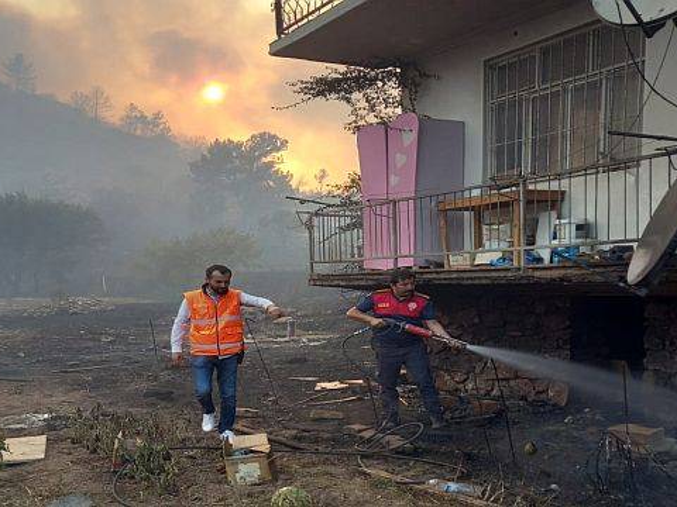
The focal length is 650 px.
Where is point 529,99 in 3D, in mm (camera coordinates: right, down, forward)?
(2622, -2125, 9177)

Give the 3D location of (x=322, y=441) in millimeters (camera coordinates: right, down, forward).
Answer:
(-179, 2043, 7103)

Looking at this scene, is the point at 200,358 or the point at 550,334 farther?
the point at 550,334

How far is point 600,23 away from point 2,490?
8.23 m

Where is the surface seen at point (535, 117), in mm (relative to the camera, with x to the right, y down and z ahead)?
(2673, -1855, 9094)

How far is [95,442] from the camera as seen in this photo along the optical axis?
679 cm

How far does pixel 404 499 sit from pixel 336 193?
368 inches

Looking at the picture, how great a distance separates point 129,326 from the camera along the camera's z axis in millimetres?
24052

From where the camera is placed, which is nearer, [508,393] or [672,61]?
[672,61]

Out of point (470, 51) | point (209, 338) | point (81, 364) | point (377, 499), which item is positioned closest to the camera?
point (377, 499)

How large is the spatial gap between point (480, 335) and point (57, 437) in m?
5.86

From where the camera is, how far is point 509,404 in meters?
8.84

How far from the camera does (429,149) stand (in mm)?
9838

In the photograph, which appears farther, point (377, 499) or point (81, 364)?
point (81, 364)

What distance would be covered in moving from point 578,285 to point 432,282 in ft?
6.66

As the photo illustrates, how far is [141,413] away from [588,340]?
617cm

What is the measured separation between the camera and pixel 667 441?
246 inches

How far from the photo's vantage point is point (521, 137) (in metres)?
9.34

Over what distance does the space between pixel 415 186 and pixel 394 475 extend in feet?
16.2

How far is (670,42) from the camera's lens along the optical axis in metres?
7.34

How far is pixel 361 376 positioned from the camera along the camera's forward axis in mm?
11473

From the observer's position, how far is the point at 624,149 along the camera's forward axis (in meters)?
7.95

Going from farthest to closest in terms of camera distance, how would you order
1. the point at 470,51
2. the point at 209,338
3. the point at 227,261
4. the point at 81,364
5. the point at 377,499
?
the point at 227,261 → the point at 81,364 → the point at 470,51 → the point at 209,338 → the point at 377,499
